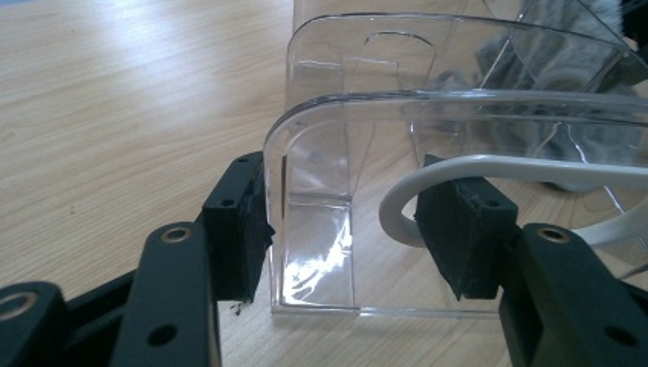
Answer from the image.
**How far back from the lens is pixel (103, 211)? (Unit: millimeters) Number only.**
206

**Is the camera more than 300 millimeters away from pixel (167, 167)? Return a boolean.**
false

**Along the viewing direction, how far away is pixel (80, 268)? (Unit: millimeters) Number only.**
183

